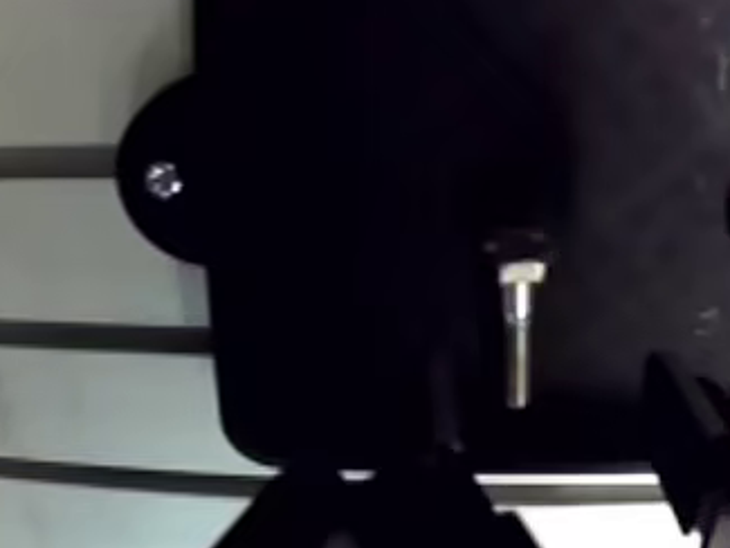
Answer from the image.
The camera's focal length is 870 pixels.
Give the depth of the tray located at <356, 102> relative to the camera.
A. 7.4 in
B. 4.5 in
A
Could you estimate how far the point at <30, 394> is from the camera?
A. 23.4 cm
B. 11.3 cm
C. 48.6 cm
A
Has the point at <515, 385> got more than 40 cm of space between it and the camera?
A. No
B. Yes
A
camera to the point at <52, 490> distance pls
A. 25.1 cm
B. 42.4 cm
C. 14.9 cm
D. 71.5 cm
A
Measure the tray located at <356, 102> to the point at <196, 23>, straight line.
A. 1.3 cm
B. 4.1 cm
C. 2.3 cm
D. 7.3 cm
B
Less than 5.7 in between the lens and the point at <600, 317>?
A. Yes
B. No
B
